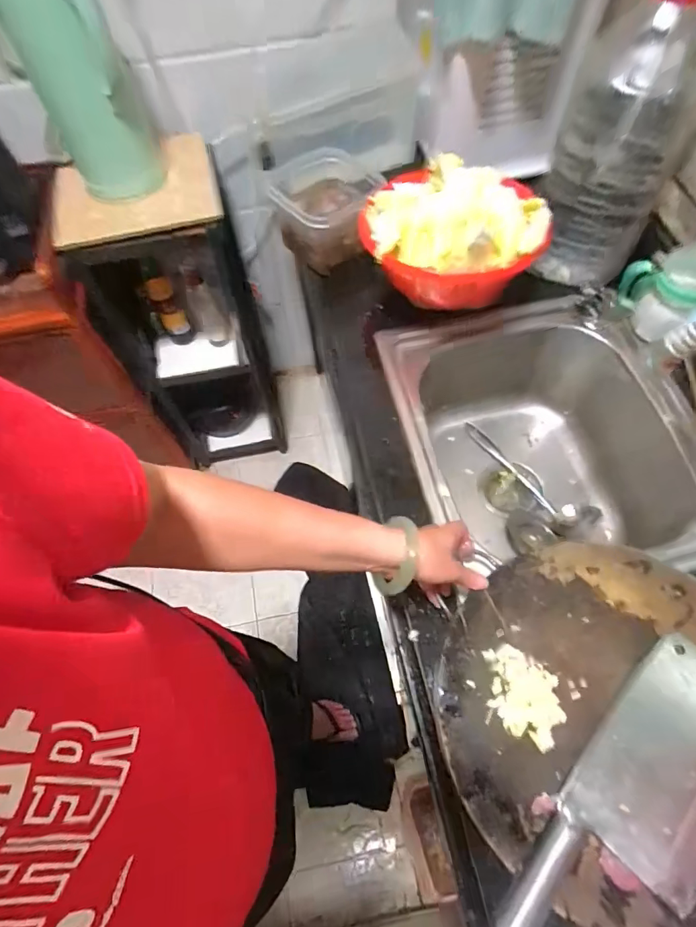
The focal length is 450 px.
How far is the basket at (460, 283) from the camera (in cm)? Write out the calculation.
Edges: (358, 238), (550, 238)
True size ≈ 27.7 cm
Size in the image = 550 − 358 = 192 px
Depth = focal length × true size / size in the image = 450 × 27.7 / 192 = 64.9 cm
